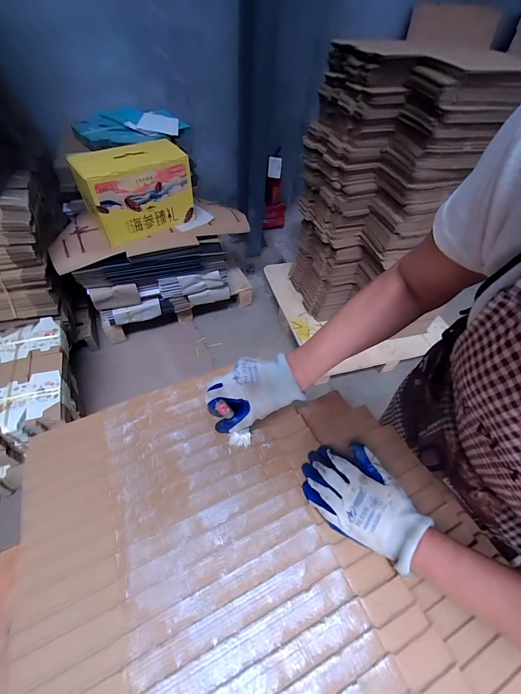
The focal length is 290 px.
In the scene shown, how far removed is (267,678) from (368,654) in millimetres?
111

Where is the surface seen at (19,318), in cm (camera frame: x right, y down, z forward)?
(-92.8, -10.9, 113.5)

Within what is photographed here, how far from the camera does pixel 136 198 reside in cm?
108.4

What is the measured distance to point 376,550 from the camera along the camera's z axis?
14.77 inches

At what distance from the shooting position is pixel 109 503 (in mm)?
413

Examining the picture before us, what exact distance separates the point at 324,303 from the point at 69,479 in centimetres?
129.0

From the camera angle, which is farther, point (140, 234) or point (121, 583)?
point (140, 234)

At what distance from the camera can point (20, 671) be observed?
1.015 ft

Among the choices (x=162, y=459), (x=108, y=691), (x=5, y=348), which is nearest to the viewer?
(x=108, y=691)

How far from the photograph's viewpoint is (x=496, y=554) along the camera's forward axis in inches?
15.94

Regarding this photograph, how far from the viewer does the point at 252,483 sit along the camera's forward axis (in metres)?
0.43

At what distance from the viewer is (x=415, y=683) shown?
0.31m

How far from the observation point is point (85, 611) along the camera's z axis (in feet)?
1.11

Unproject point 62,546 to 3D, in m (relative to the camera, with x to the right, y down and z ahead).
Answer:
(-0.257, 0.258, 0.381)

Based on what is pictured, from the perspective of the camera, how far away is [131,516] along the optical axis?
402 millimetres

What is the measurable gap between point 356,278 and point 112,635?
140.4 centimetres

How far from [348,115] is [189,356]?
1.20 m

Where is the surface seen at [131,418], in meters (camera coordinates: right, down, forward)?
(-0.228, 0.126, 0.519)

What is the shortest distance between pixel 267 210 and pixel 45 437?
82.39 inches

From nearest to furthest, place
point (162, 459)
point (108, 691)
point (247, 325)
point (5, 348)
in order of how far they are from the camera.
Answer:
point (108, 691), point (162, 459), point (5, 348), point (247, 325)

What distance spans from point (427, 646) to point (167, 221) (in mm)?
1385

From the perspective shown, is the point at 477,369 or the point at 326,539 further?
the point at 326,539

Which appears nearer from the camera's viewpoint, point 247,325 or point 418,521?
point 418,521
